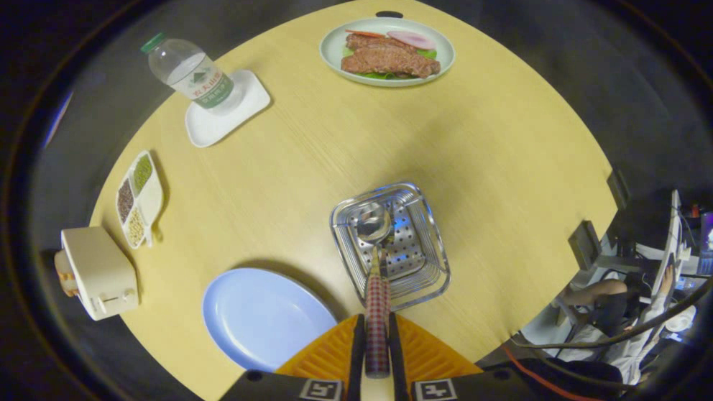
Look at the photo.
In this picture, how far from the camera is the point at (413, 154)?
0.296 m
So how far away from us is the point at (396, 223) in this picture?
0.272 m
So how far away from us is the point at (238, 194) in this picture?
0.298 m
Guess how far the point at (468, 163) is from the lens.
0.288 m
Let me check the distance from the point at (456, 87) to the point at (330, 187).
0.266 m
